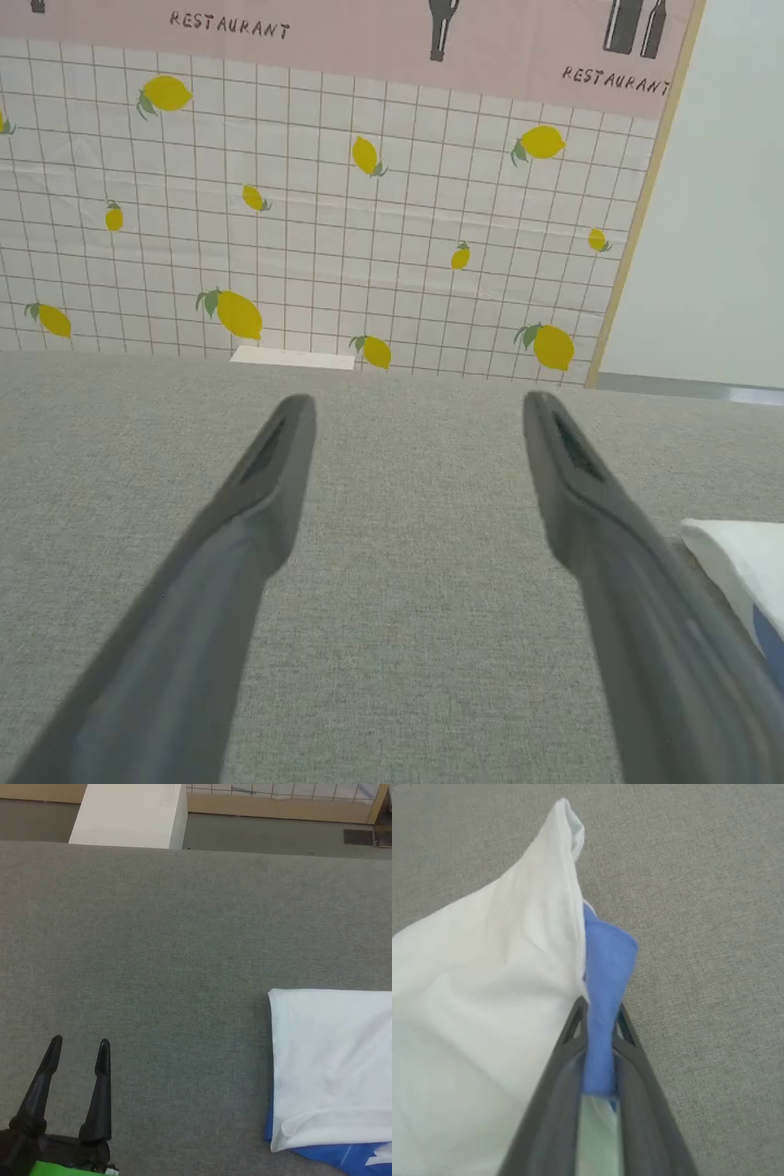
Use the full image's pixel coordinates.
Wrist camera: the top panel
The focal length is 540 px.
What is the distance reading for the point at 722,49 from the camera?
90.9 cm

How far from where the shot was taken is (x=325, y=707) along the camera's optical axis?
0.219 meters

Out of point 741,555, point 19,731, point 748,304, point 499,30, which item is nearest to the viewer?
point 19,731

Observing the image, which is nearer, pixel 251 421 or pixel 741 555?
pixel 741 555

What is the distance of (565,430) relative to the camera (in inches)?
3.74

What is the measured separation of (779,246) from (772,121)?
0.852ft

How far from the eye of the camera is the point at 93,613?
0.806 feet

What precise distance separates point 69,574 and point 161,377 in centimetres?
21.5

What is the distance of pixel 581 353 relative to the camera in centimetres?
102.4

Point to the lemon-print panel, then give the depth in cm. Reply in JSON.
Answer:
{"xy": [270, 217], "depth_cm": 89.8}

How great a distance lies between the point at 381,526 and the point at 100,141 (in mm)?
855

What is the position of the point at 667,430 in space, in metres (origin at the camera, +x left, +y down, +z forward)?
(-0.231, 0.032, 0.438)

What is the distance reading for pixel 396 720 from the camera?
8.54 inches

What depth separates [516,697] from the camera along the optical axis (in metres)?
0.228

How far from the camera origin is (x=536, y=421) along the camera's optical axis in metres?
0.099

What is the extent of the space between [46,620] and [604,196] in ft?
3.061

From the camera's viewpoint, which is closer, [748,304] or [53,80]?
[53,80]

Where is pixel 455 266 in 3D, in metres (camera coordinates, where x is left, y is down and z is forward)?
(-0.114, -0.227, 0.939)
